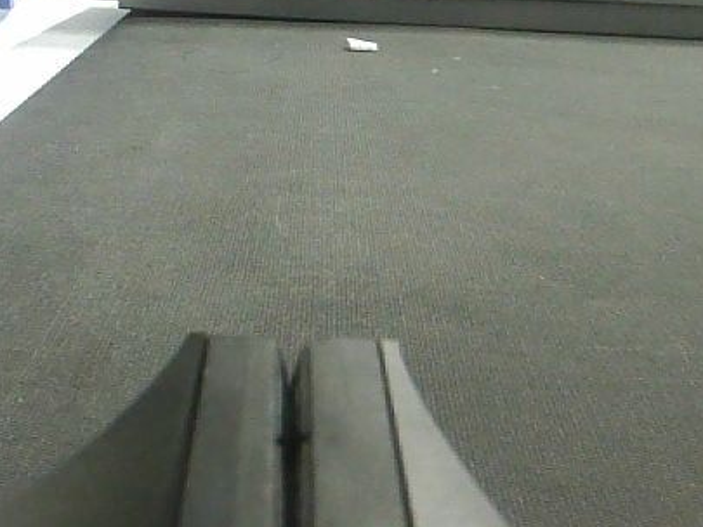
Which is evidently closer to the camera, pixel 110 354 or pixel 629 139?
pixel 110 354

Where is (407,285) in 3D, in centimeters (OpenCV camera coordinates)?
(2.8, 1.1, 44.1)

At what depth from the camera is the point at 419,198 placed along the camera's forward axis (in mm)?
550

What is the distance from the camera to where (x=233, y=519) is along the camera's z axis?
0.250 ft

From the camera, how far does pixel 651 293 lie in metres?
0.455

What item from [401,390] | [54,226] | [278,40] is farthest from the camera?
[278,40]

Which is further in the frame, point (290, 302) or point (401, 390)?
point (290, 302)

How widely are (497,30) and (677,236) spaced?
23.65 inches

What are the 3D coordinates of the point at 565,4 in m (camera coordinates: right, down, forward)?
(0.257, -0.315, 1.054)

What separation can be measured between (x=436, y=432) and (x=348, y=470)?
0.046ft

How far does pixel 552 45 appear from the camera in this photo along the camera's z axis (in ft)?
3.290

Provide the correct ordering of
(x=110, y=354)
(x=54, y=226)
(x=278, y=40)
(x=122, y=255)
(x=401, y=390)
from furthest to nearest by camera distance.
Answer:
1. (x=278, y=40)
2. (x=54, y=226)
3. (x=122, y=255)
4. (x=110, y=354)
5. (x=401, y=390)

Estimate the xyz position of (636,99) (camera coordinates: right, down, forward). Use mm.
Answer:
(262, -153, 820)

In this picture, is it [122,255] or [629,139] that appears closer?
[122,255]

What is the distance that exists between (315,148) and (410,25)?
1.594ft

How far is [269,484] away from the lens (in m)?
0.082

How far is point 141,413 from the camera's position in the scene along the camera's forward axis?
9.5 cm

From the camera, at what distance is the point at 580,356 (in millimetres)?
392

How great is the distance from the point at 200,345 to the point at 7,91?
2.659 feet

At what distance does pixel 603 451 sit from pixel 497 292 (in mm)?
122

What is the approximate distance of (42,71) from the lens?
2.939ft

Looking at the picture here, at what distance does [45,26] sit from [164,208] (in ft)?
2.382

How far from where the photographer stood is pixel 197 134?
0.644m
